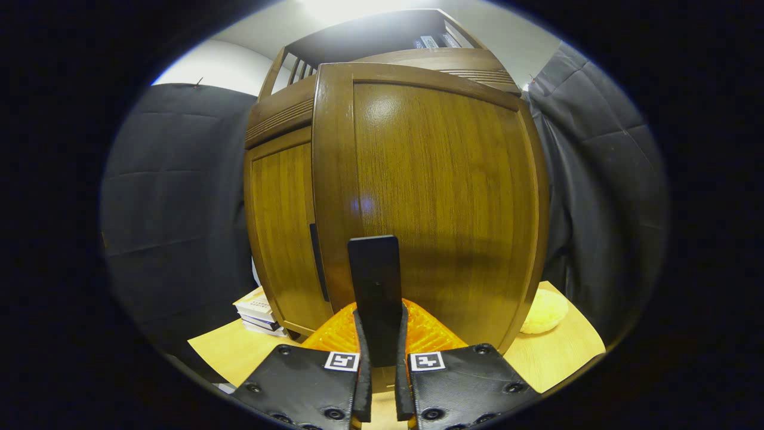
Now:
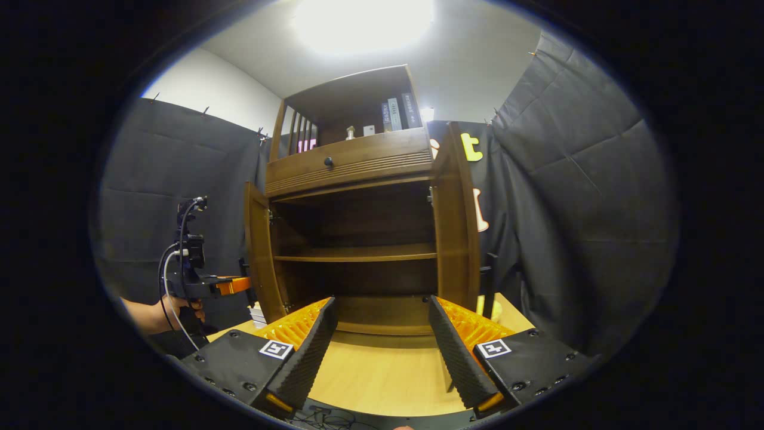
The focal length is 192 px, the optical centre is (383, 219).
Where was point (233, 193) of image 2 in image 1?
[226, 162]
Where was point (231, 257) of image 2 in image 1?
[223, 236]
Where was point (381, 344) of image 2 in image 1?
hidden
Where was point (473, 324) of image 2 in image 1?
on the gripper
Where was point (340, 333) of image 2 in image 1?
hidden
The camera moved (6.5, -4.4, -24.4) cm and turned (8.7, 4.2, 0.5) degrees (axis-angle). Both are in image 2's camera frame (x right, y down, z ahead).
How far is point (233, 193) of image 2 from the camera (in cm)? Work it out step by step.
Same point in image 1: (226, 162)
Lens distortion: too large to triangulate
Estimated depth ≈ 97.6 cm
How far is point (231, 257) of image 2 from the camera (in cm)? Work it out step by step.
Same point in image 1: (223, 236)
Lens distortion: too large to triangulate
Estimated depth ≈ 88.6 cm
